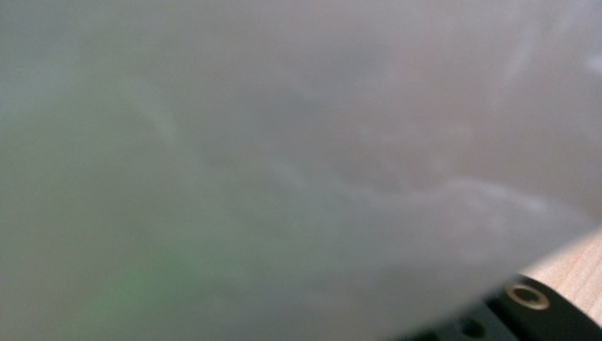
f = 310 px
Report the depth value at the point at (296, 37).
=> The camera is 184 mm from the point at (296, 37).
Please tell me the depth of the point at (230, 40) as seen from the camera.
=> Close to 163 mm.
Would the point at (581, 267) be farther from the viewpoint than the point at (220, 41)?
=> No
For the log: distance between the point at (328, 83) and the point at (581, 267)?
=> The distance is about 123 mm.
